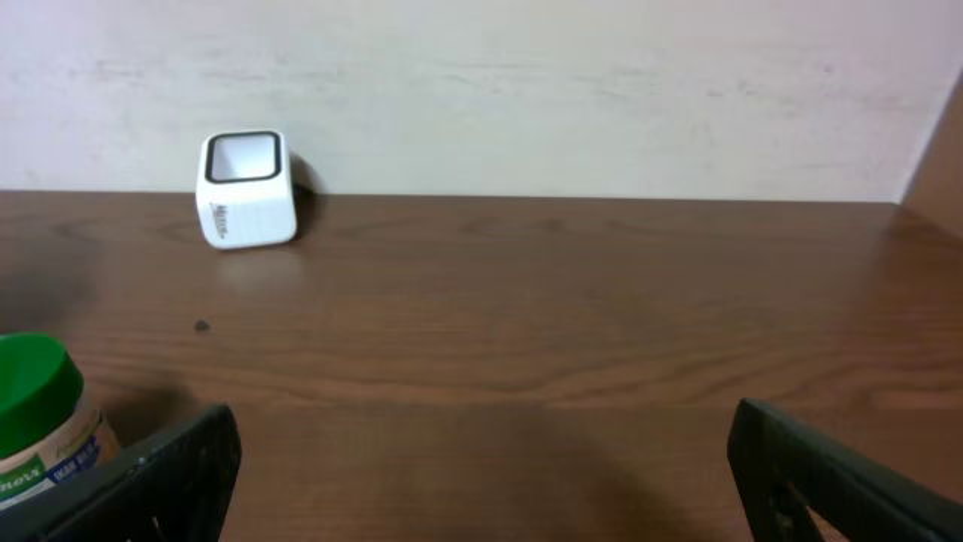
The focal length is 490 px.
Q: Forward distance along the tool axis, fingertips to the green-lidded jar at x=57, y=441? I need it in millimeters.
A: About 87 millimeters, forward only.
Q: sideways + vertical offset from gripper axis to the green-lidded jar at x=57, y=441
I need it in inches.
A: Move the gripper 7.2 inches left and 3.3 inches down.
